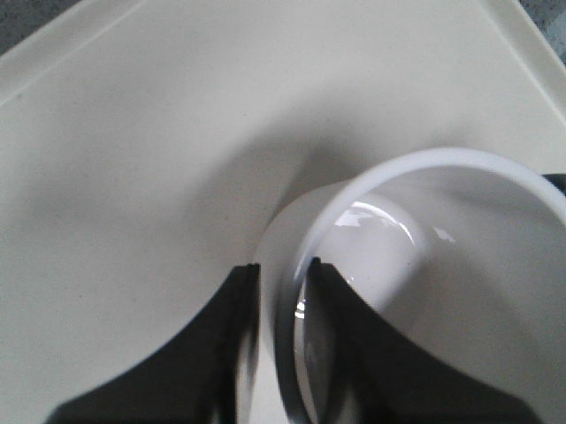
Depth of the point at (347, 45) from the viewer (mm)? approximately 200 mm
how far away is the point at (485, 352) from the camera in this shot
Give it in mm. approximately 162 mm
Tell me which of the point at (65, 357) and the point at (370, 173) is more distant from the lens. the point at (65, 357)
